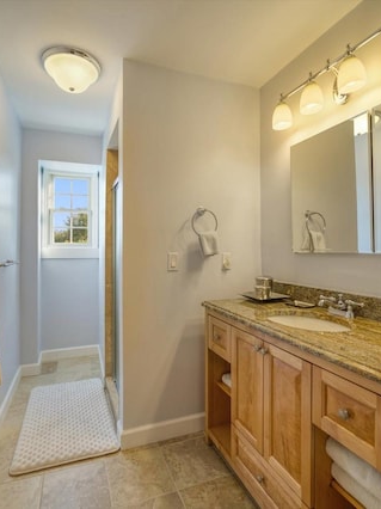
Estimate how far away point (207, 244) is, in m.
1.733
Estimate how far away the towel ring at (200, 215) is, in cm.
182.5
